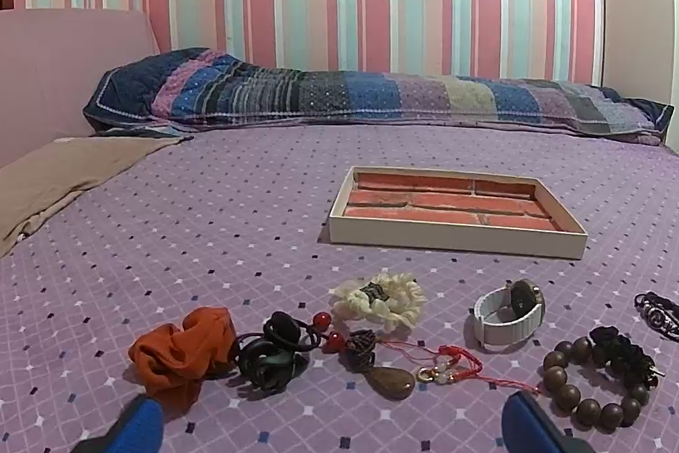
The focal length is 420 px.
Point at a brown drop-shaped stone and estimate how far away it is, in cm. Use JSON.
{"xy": [390, 382], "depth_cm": 28.4}
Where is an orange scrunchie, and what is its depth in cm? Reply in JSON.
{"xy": [170, 358], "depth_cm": 24.4}
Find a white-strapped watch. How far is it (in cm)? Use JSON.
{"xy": [495, 331], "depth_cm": 31.3}
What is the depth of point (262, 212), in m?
0.612
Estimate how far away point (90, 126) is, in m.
1.228
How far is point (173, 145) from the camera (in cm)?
104.7
